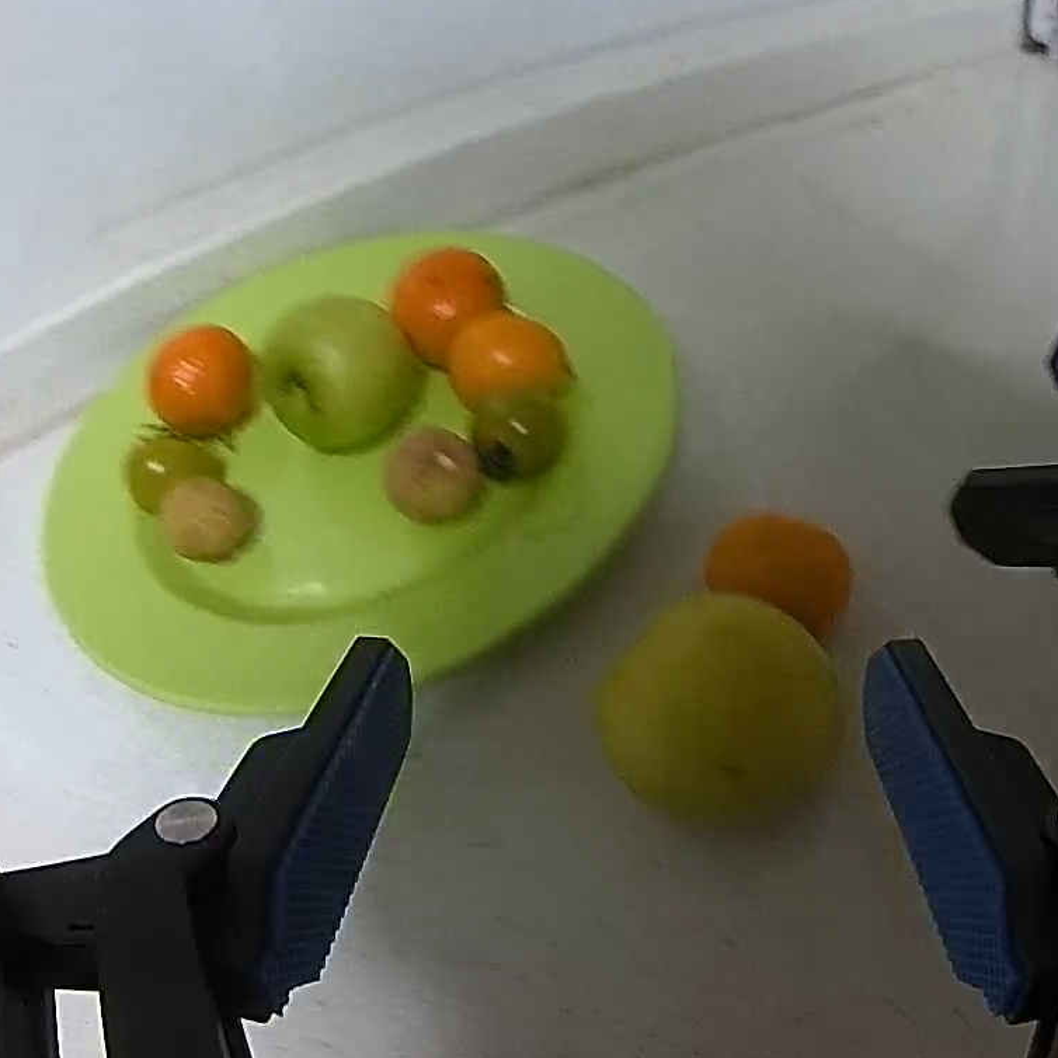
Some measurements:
To fit around the large yellow-green fruit, the fingers should spread 48mm.
Measured in 3D, the distance from the large yellow-green fruit at 720,717 to the orange at 783,559 is 56mm.
Of the large yellow-green fruit and the orange at 783,559, the one sitting further away is the orange.
